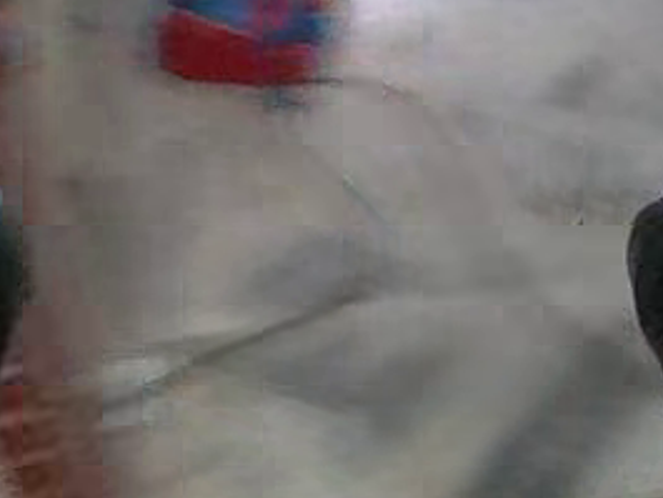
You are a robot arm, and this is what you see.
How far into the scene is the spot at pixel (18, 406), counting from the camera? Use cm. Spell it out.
Seventy-five centimetres
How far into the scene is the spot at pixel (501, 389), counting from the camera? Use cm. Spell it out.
One hundred two centimetres
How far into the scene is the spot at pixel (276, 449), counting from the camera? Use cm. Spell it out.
Ninety-eight centimetres
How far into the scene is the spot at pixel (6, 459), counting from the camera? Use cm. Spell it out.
Seventy-eight centimetres
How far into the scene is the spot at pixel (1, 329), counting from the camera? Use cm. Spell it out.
Ten centimetres
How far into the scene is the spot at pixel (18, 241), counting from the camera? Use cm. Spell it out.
Ten centimetres
